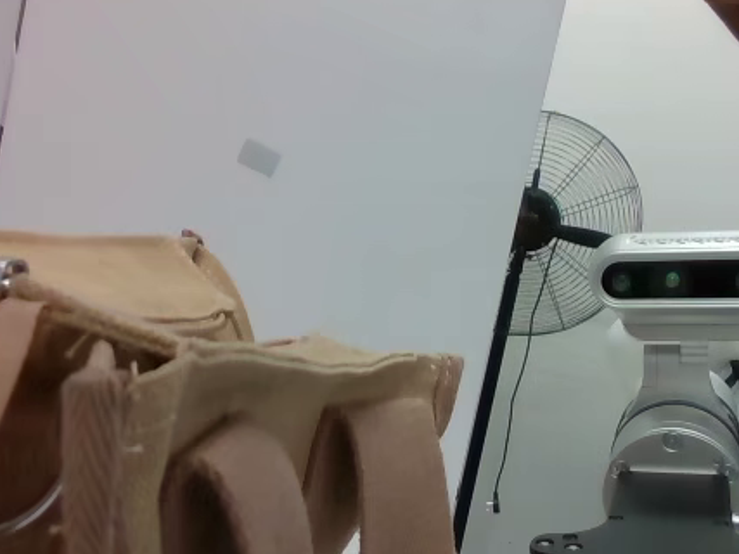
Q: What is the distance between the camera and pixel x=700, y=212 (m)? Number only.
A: 2.39
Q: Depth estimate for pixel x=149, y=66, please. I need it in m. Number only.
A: 0.85
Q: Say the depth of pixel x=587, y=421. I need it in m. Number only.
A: 2.42
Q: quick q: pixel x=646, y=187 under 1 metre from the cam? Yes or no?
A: No.
